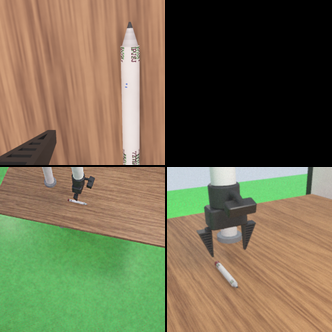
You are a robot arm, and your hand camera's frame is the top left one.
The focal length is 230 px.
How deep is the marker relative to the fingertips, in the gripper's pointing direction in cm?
Around 5.9 centimetres to go.

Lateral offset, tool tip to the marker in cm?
For the marker: 0.9 centimetres to the right.

